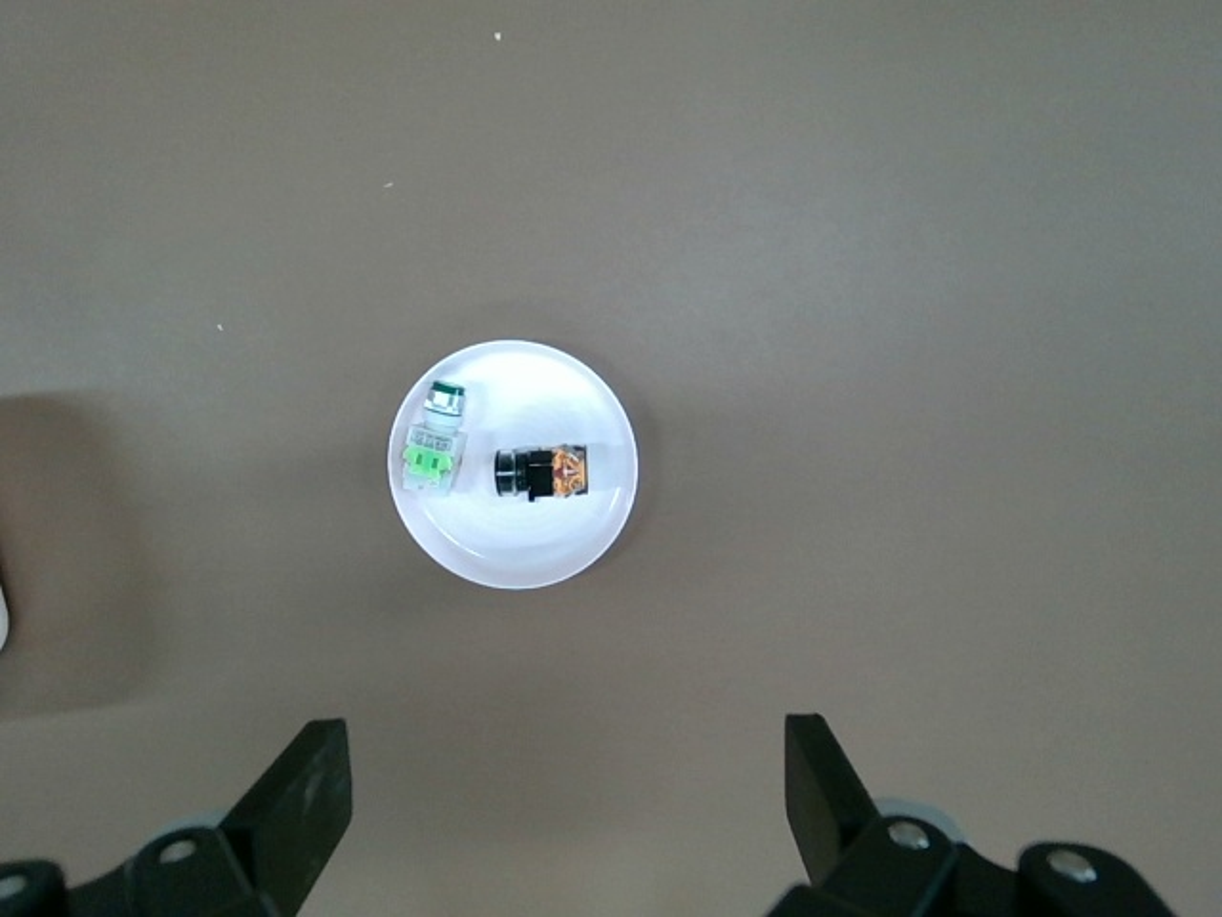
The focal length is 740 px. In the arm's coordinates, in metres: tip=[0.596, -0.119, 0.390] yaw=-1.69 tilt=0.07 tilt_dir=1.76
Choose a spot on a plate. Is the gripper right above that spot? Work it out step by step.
Plate: pixel (531, 396)
Where the gripper would land: (628, 471)
Error right in the picture ≈ -0.071 m
Error up in the picture ≈ 0.055 m
Picture right, in the arm's axes = (cos(yaw), sin(yaw)) = (cos(-1.69), sin(-1.69)) = (-0.119, -0.993)
Picture up, in the arm's axes = (-sin(yaw), cos(yaw)) = (0.993, -0.119)
Move = error right × picture right + error up × picture up = -0.071 × (-0.119, -0.993) + 0.055 × (0.993, -0.119) = (0.063, 0.064) m
Goal = tip + move = (0.596, -0.119) + (0.063, 0.064) = (0.659, -0.055) m
Distance to move = √(0.063² + 0.064²) = 0.090 m
Lined up (within 0.02 m)? 0.090 ≥ 0.02, so no
